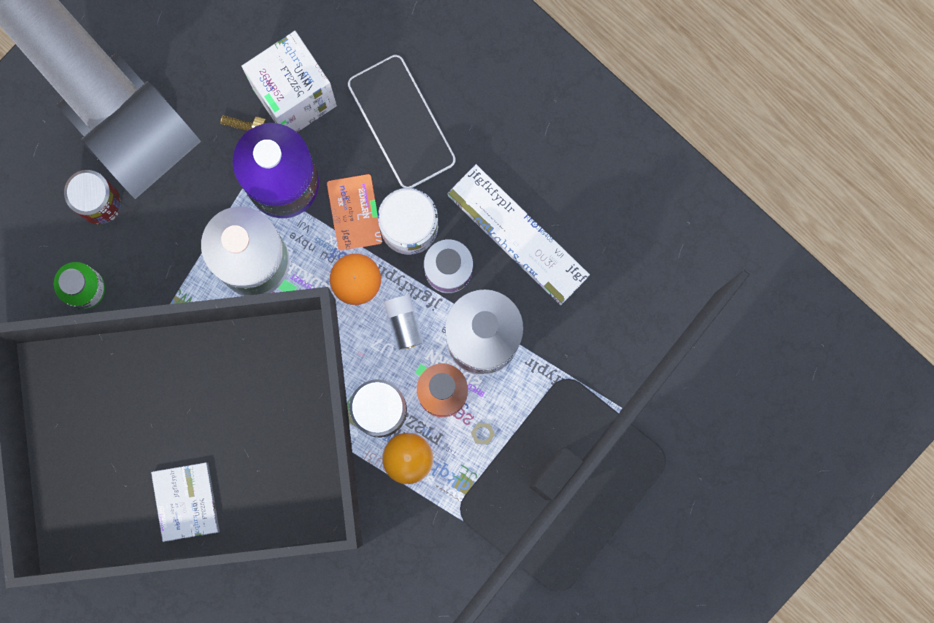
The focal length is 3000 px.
The distance from the camera to the bottle at (483, 332) is 3.3m.
Measured point to point, the bottle at (483, 332) and the bolt at (241, 123) are 0.5m apart.
Seen from the camera, the spot at pixel (508, 556) lies at a depth of 3.4m.
The actual distance between the spot at pixel (508, 556) and the box at (518, 234) is close to 0.4m.
In this image, the depth of the bolt at (241, 123) is roughly 3.6m.
The distance from the camera to the spot at pixel (359, 216) is 3.6m.
distance from the spot at pixel (36, 110) to the spot at pixel (85, 175) is roughly 0.2m
Along the camera's viewing axis, the box at (518, 234) is 3.6m out.
